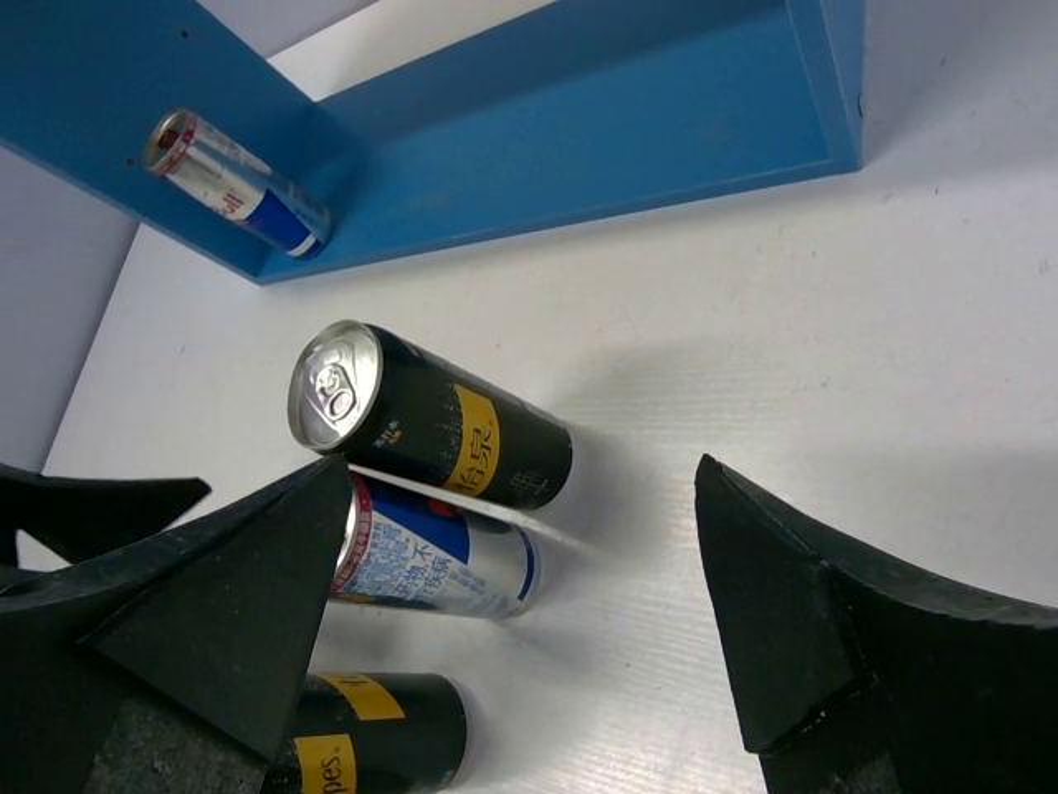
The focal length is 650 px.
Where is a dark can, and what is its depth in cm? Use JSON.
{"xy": [372, 397], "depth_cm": 24.2}
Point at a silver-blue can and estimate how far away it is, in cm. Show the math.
Position in the image: (417, 553)
Endpoints: (431, 609), (449, 503)
Size in pixels = √((449 - 431)² + (609 - 503)²) = 108 px
Actual size ≈ 4.7 cm
Distance = focal length · actual size / size in pixels = 650 · 4.7 / 108 = 28.3 cm
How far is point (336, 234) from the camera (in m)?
0.544
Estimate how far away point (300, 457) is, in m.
0.486
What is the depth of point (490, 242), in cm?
45.3
